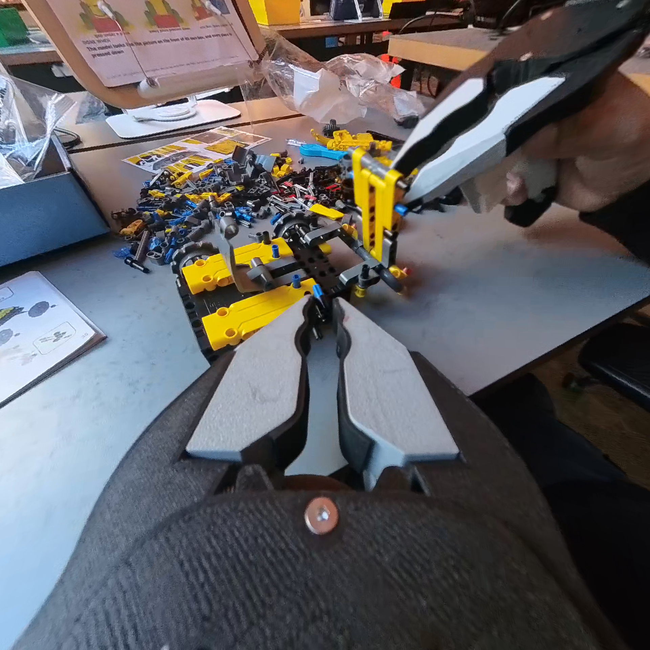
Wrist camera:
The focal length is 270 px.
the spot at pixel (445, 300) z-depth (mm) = 210
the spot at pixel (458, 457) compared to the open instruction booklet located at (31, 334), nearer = spot at pixel (458, 457)
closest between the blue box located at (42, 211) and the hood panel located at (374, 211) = hood panel
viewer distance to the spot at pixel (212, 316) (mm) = 156
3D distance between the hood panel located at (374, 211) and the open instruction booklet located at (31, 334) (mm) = 255
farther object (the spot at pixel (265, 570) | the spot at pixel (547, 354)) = spot at pixel (547, 354)
